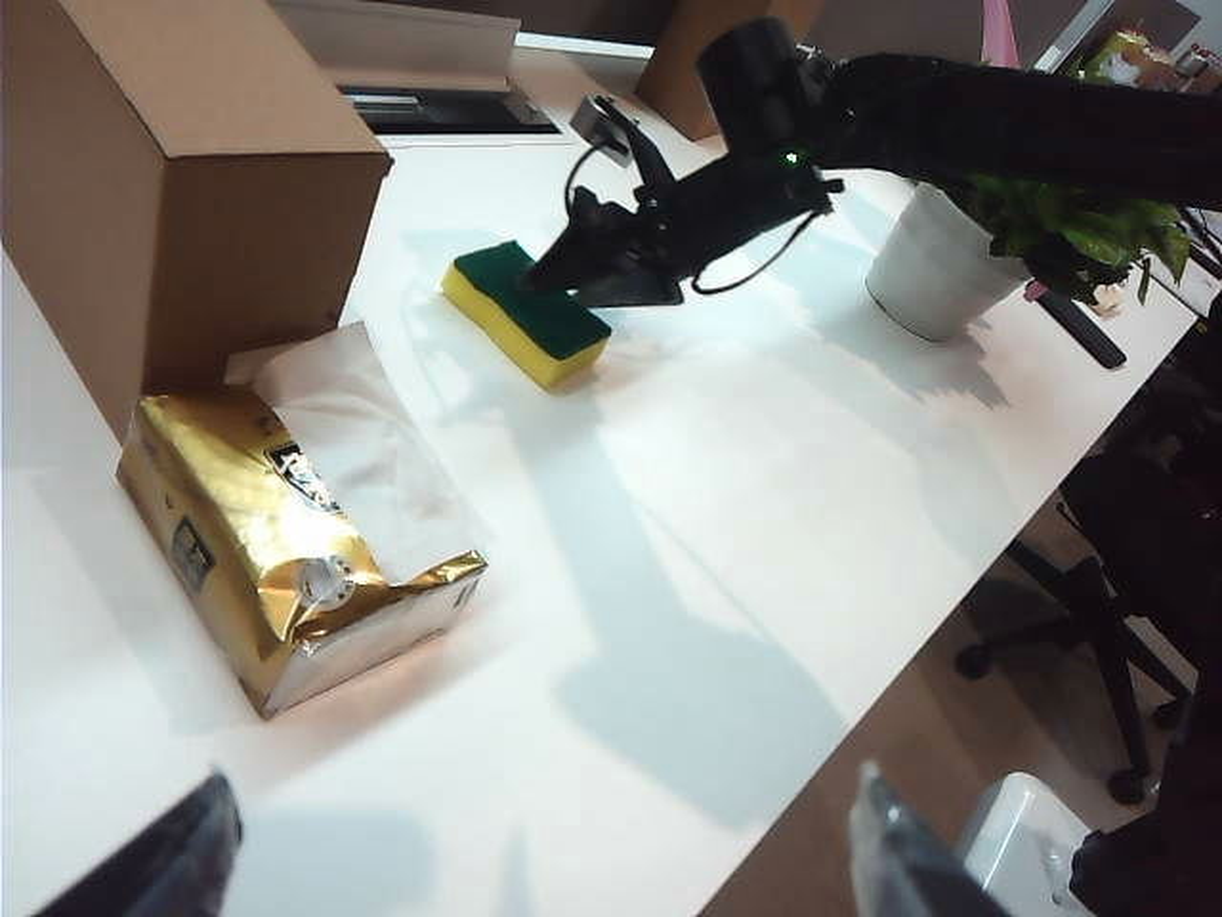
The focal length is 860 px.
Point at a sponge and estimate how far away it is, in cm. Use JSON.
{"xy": [545, 333], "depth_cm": 58.3}
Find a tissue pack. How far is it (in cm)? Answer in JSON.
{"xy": [281, 577], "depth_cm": 34.4}
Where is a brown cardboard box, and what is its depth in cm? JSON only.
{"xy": [193, 176], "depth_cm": 30.9}
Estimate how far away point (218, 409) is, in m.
0.38
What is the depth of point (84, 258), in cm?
37.6
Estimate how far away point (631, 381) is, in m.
0.64
